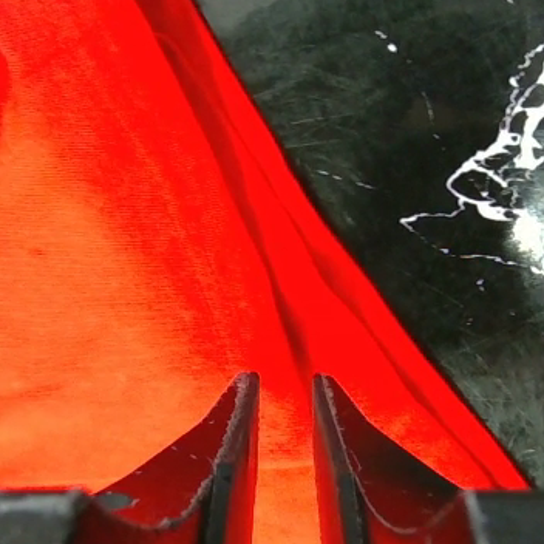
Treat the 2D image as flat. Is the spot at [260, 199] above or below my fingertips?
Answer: above
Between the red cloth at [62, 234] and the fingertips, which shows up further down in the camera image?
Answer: the fingertips
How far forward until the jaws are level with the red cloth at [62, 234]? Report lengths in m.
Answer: 0.037 m
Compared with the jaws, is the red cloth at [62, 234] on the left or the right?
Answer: left
